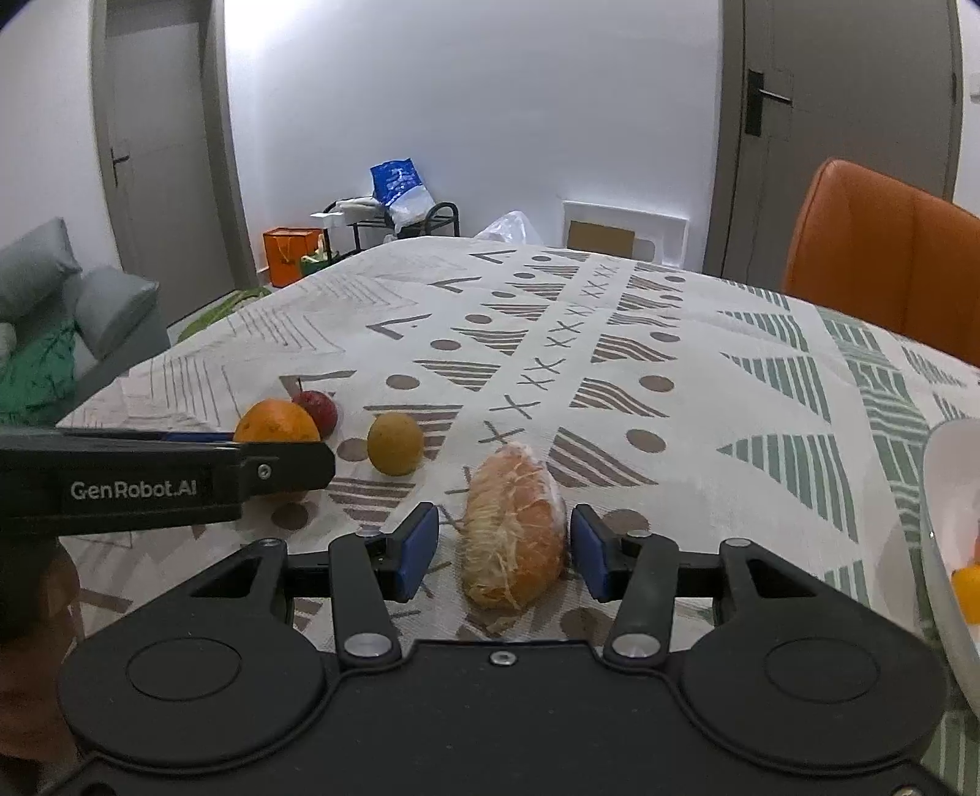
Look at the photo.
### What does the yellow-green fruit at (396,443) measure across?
2.4 cm

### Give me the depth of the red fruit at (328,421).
20.8 cm

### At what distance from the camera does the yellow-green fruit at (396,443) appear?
18.6 cm

